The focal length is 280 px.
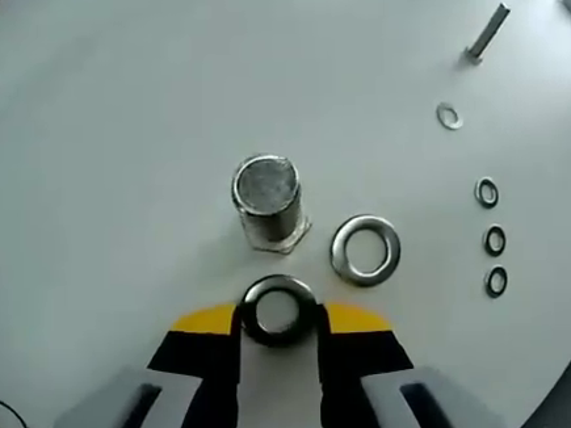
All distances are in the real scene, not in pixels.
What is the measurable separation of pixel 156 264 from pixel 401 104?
17.9 centimetres

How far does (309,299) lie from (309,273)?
16 mm

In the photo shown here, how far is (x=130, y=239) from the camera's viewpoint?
145mm

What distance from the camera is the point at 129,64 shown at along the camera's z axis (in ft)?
0.554

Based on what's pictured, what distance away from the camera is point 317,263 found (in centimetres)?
14.2

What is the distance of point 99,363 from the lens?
129mm

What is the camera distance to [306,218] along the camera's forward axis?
0.145m

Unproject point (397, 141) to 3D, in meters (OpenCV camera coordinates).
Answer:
(0.068, -0.043, 0.155)

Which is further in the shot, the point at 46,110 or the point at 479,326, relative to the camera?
the point at 46,110

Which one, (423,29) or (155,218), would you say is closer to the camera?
(155,218)

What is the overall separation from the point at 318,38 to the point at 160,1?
159 millimetres

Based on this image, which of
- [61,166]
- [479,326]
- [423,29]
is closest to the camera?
[479,326]

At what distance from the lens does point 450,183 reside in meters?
0.150

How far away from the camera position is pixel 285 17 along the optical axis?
0.175 meters

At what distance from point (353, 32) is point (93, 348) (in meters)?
0.287

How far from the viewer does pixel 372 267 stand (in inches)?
5.33

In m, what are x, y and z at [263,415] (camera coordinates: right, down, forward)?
(-0.011, 0.112, 0.125)

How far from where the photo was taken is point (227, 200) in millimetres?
149

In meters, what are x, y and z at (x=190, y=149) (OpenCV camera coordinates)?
(-0.056, -0.038, 0.154)

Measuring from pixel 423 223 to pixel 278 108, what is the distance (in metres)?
0.109

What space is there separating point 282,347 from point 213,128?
0.422 feet

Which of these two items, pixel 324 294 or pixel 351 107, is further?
pixel 351 107

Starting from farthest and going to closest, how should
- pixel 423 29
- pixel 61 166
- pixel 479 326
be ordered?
pixel 423 29 → pixel 61 166 → pixel 479 326
